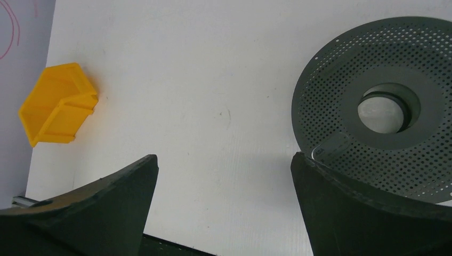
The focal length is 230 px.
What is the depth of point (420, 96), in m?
0.228
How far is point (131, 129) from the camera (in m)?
0.487
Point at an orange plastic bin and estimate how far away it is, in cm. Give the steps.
Location: (60, 102)
Edge pixels: (34, 146), (81, 70)
Size in pixels = √((81 - 34)² + (146 - 70)²) = 89 px
True size ≈ 20.0 cm
Depth = focal length · true size / size in pixels = 230 · 20.0 / 89 = 51.7 cm
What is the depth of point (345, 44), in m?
0.263
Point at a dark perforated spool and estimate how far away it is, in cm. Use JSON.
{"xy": [394, 50], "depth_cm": 24.1}
